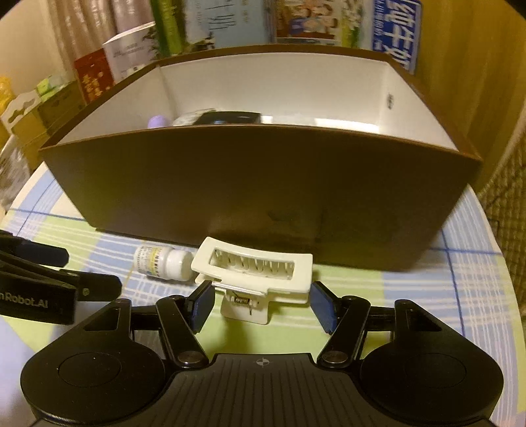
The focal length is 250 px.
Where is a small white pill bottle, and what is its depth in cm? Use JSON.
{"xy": [164, 261], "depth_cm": 18.2}
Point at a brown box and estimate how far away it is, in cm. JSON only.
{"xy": [256, 191], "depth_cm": 14.3}
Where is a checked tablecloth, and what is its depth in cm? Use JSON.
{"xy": [427, 296], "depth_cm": 16.6}
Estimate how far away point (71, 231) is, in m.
0.245
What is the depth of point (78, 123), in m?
0.195
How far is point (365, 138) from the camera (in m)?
0.101
